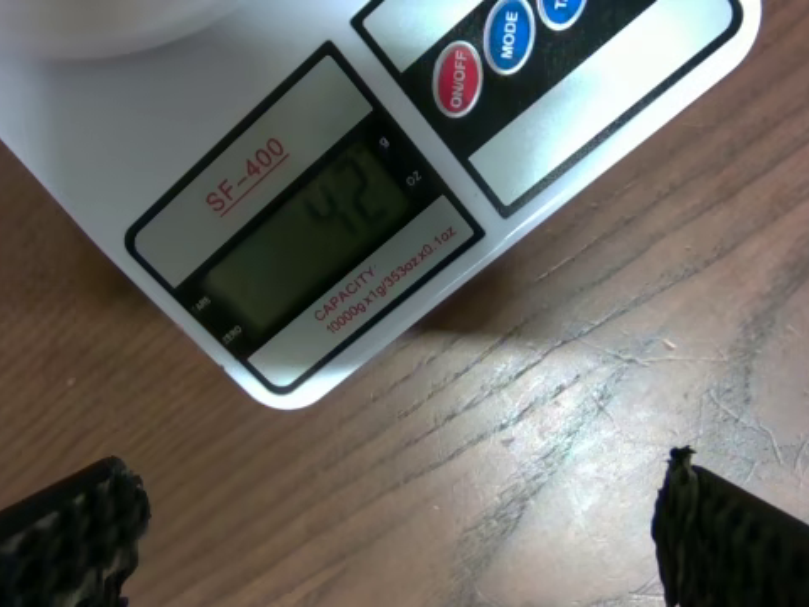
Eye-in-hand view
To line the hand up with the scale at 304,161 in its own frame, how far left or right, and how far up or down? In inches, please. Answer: The sideways and vertical offset from the gripper's axis to the scale at 304,161 is 0.9 in left and 1.8 in up.
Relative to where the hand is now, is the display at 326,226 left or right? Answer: Left.
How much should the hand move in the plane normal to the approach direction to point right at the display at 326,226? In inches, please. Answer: It's 0.7 in left and 1.2 in up in the gripper's frame.
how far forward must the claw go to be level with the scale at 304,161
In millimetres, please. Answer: About 56 mm along the axis.
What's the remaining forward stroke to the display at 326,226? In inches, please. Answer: Something like 2.1 in.
